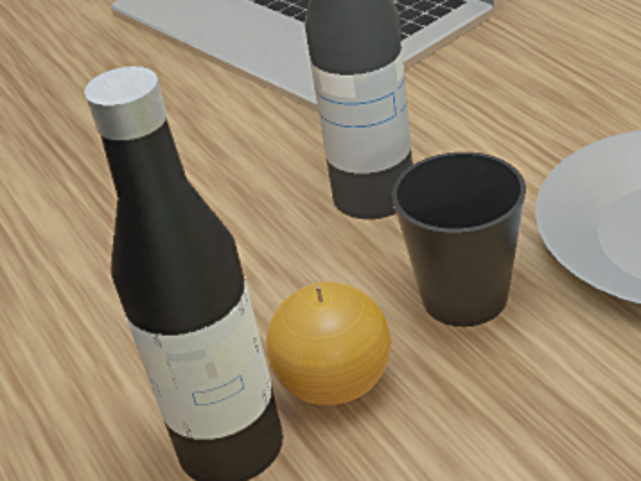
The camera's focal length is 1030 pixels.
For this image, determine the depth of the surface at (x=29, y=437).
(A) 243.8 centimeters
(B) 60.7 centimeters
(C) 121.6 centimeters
B
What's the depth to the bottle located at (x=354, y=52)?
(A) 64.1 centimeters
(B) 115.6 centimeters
A
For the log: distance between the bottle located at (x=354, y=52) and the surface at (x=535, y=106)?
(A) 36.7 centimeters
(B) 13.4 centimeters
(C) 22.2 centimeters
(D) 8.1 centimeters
C
